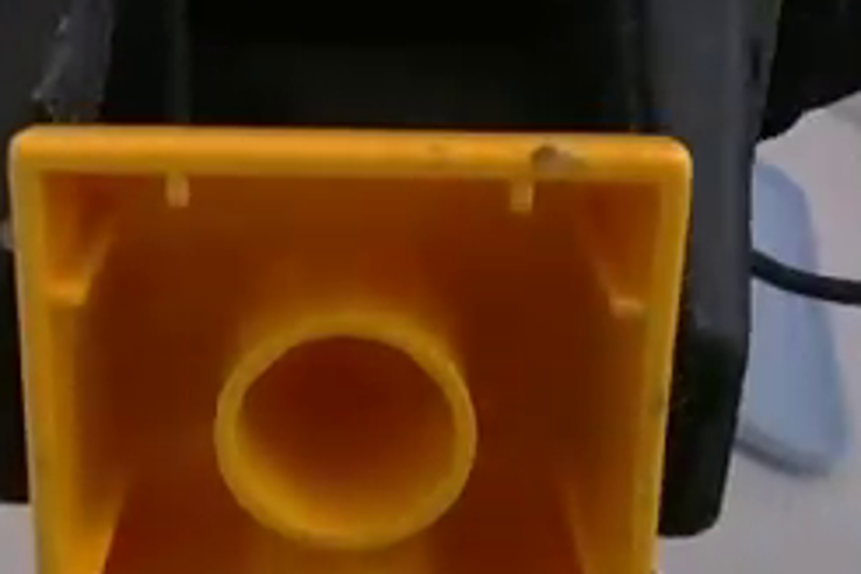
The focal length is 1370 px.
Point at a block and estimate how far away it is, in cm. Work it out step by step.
Position in the image: (351, 554)
Edge pixels: (36, 551), (652, 551)
Span in pixels = 652 - 36 = 616 px
Real span ≈ 3.3 cm
Distance from the camera = focal length × real span / span in pixels = 1370 × 3.3 / 616 = 7.3 cm
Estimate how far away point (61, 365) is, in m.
0.070
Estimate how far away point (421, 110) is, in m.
0.139
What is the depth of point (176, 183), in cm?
6.9
